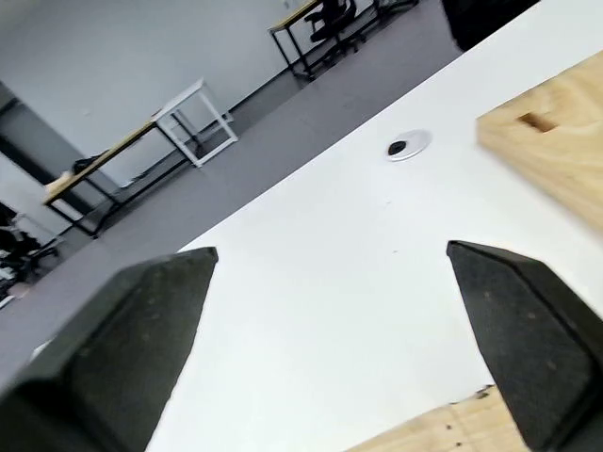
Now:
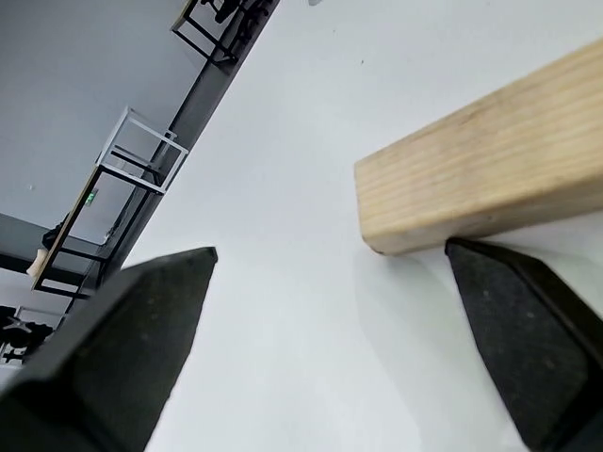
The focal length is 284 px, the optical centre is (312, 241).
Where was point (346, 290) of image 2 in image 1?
[328, 411]
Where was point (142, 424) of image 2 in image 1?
on the gripper
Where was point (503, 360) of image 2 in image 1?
on the gripper
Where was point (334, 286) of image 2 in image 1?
[322, 403]
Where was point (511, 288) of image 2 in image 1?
on the gripper
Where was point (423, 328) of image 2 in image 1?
out of view
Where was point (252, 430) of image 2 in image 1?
out of view
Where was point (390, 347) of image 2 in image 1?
out of view
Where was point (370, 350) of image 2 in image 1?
out of view
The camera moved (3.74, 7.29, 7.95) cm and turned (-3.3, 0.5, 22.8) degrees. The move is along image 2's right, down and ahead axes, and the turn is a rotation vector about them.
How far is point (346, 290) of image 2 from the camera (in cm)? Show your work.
Same point in image 1: (328, 411)
Lens distortion: small
With the camera's turn undone = (328, 411) rotated by (3.3, -0.5, -22.8) degrees = (385, 372)
Disparity in y = 372 − 290 = 82 px
Pixels from centre = 372 − 241 = 131 px
Depth = (focal length × move down − pixels from centre × move ahead) ÷ disparity = (284 × 7.29 − 131 × 7.95) ÷ 82 = (2070.36 − 1041.45) ÷ 82 = 1028.91 ÷ 82 = 12.5 cm
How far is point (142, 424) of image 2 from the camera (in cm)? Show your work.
Same point in image 1: it moves with the camera, so can't triangulate
Depth by eye ≈ 6.2 cm
